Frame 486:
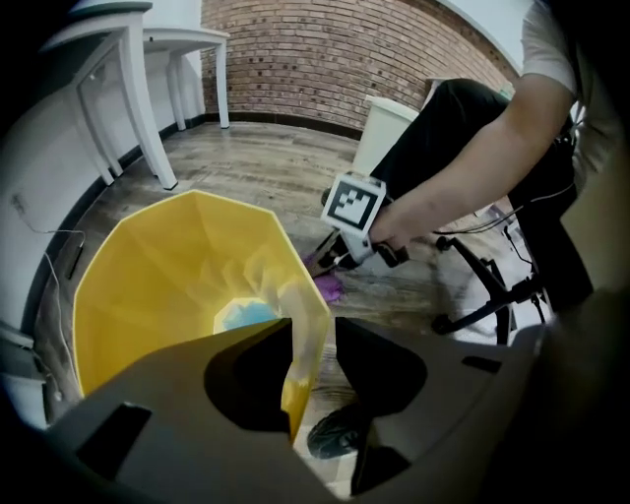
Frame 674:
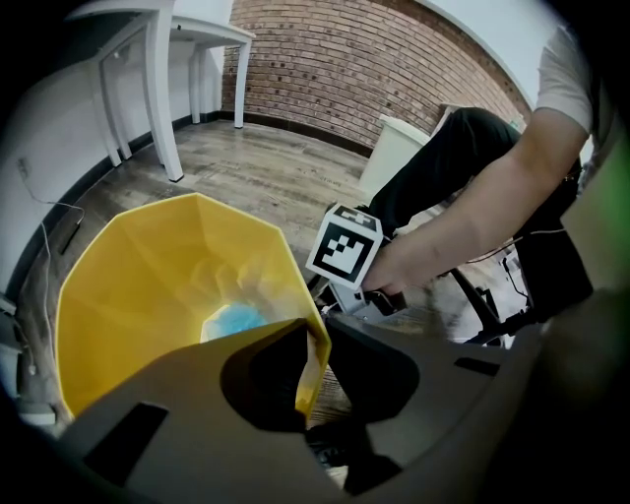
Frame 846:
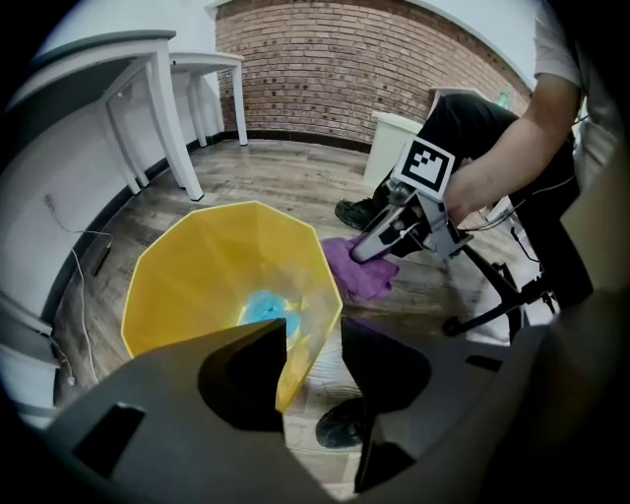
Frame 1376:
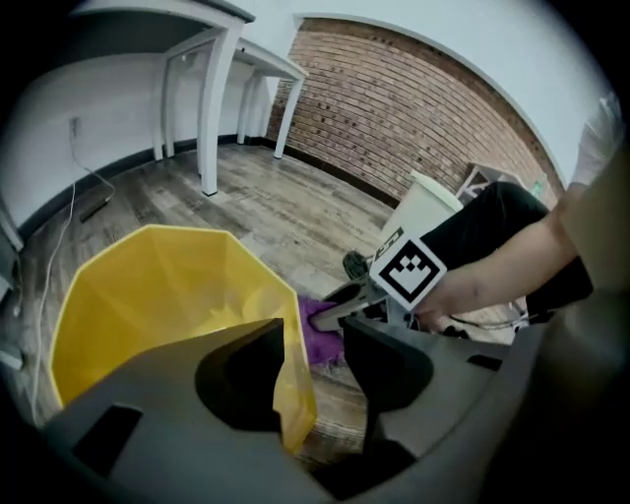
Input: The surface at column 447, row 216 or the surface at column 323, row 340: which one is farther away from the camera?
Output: the surface at column 447, row 216
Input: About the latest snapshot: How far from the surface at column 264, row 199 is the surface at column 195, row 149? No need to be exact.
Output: ~97 centimeters
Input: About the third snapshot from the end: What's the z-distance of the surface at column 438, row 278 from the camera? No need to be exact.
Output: ~57 centimeters
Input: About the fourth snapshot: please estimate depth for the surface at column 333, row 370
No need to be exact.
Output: ~31 centimeters
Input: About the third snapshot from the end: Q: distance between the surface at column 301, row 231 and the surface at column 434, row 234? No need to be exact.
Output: ~41 centimeters
